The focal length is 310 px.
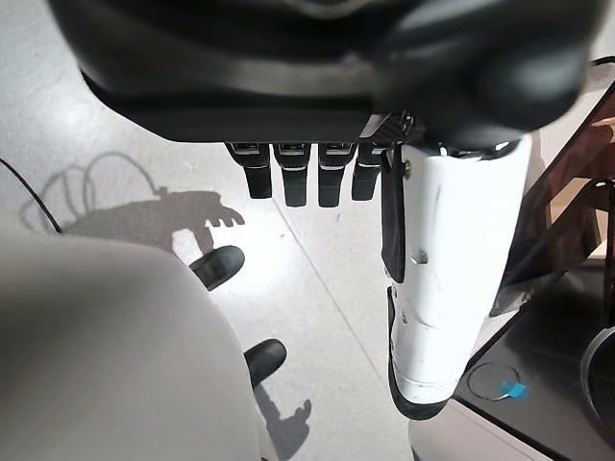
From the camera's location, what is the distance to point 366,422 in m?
0.627

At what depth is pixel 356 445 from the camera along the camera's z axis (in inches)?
24.45
